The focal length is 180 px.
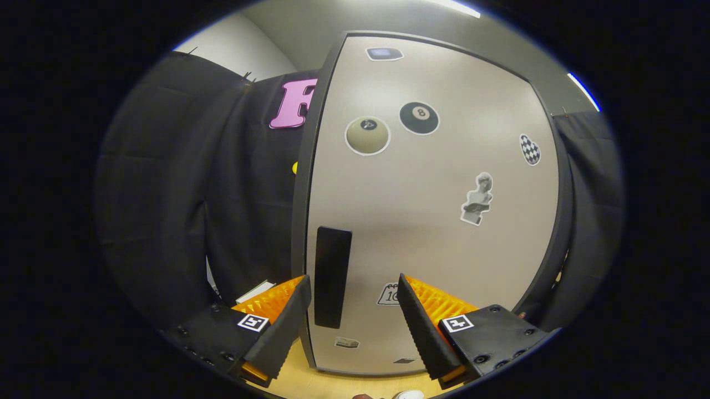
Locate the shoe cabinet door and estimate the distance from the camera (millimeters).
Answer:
(432, 222), 165 millimeters

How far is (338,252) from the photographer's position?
0.170 metres

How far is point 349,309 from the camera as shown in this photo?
0.605 feet

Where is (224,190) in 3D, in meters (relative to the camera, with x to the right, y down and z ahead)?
(-0.599, -0.080, 0.638)

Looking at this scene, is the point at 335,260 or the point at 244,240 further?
the point at 244,240

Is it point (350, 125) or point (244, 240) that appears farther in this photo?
point (244, 240)

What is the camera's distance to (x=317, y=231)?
171 millimetres

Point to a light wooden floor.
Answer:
(303, 369)

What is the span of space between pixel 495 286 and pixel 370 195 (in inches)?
8.45

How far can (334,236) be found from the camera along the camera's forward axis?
169mm

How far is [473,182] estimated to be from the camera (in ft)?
0.513

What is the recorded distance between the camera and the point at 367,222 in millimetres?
170

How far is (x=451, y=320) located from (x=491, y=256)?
0.475 ft

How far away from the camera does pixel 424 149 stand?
15.8cm

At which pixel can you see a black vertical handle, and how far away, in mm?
(331, 275), 172 mm

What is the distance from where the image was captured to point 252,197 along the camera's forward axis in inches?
24.94

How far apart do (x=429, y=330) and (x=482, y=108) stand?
0.243 metres

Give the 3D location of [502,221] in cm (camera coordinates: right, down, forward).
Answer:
(15.9, 1.9, 15.7)
